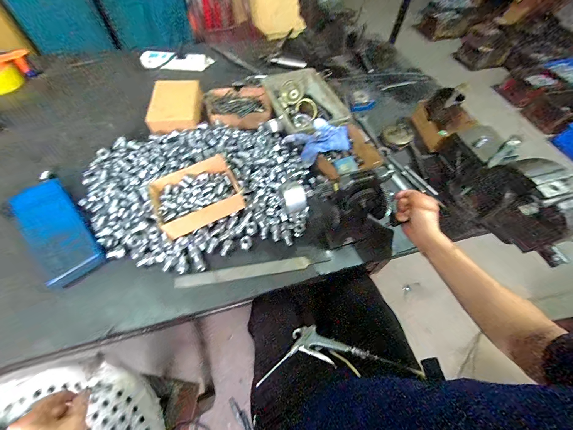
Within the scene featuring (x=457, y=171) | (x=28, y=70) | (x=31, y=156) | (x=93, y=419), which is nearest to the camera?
(x=93, y=419)

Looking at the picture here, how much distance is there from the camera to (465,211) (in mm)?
586

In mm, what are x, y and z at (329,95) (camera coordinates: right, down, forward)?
(125, -349, 716)

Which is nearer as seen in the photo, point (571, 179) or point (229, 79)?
point (571, 179)

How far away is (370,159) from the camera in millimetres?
648

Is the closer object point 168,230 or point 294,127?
point 168,230

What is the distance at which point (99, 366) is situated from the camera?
416 mm

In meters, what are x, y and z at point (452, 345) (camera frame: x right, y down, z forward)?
(0.669, 0.525, 0.985)

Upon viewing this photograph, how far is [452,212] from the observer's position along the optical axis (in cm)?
60.9

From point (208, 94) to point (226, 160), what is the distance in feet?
0.84

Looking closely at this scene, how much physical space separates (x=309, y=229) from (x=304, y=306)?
0.665 ft

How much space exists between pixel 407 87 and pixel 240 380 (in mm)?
1178

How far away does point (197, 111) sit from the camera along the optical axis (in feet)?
2.17

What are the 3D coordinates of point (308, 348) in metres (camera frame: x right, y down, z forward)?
(0.047, 0.292, 0.537)

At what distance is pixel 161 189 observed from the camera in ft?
1.63

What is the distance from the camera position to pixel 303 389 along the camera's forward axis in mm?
488

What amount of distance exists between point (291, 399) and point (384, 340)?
0.739ft

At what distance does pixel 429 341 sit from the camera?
1027mm

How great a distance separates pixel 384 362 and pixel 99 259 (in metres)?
0.59

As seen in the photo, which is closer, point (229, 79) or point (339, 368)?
point (339, 368)

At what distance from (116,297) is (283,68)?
88.2cm

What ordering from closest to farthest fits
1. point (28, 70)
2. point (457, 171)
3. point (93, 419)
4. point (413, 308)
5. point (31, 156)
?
point (93, 419) → point (457, 171) → point (31, 156) → point (28, 70) → point (413, 308)

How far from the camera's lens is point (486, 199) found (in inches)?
21.19
